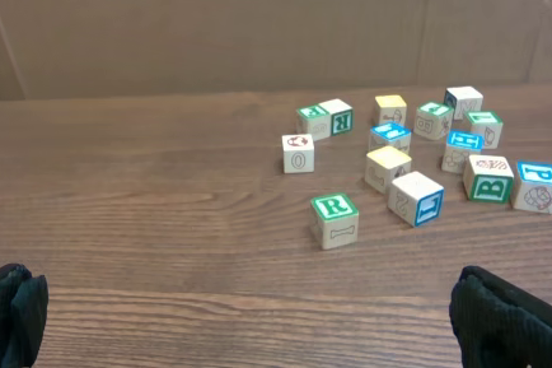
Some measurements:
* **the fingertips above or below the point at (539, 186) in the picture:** Below
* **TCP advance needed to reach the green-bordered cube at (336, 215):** 19 cm
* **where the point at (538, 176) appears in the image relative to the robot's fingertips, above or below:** Above
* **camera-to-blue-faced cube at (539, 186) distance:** 33 cm
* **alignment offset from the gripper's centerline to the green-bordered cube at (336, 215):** 8 cm to the right, 12 cm down
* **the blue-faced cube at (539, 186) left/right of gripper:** Right
